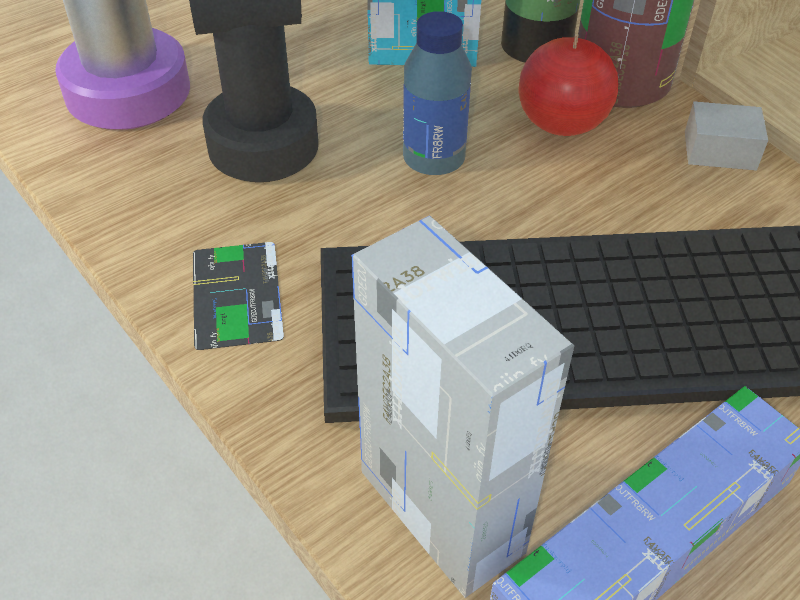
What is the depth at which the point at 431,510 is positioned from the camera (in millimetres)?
437

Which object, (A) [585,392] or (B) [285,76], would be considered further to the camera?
(B) [285,76]

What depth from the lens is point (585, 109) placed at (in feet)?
2.155

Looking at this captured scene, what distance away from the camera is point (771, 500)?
19.39 inches

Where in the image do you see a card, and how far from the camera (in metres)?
[236,296], 0.587 metres

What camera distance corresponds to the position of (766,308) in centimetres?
56.1

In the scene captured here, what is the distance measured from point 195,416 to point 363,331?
0.184m

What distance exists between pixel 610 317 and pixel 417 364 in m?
0.219

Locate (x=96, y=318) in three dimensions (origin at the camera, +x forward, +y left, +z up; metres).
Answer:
(1.731, 0.568, -0.035)

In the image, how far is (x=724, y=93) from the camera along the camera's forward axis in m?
0.714

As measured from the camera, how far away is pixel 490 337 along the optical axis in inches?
13.68

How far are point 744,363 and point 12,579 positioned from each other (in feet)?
3.992

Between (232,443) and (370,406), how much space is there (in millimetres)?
111

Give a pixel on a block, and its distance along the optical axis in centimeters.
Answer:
(725,136), 65.5 centimeters

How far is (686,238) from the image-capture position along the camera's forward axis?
1.973ft

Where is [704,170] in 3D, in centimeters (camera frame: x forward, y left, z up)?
(67.3, -22.2, 9.4)

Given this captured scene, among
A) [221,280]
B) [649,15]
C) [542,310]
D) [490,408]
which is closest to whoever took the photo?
[490,408]

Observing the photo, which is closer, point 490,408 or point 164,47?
point 490,408

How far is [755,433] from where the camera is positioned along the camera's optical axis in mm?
470
